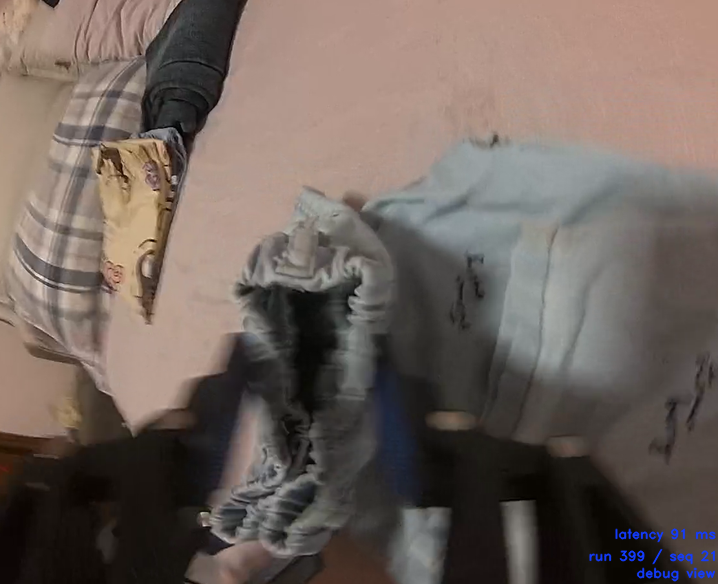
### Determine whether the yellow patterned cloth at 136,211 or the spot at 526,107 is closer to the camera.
The nearer one is the spot at 526,107.

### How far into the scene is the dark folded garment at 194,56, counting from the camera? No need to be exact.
Maybe 39 cm.

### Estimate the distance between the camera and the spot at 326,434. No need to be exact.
That's 11 cm.

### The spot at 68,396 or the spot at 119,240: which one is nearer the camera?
The spot at 119,240, by the look of it.

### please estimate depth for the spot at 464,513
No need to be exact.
6 cm, roughly.

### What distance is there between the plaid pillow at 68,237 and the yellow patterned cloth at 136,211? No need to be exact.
About 24 cm.

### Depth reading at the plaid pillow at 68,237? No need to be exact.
56 cm.

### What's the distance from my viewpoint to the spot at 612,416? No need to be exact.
It's 11 cm away.

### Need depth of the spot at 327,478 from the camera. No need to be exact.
Close to 11 cm.

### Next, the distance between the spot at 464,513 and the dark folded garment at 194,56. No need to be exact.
I get 50 cm.

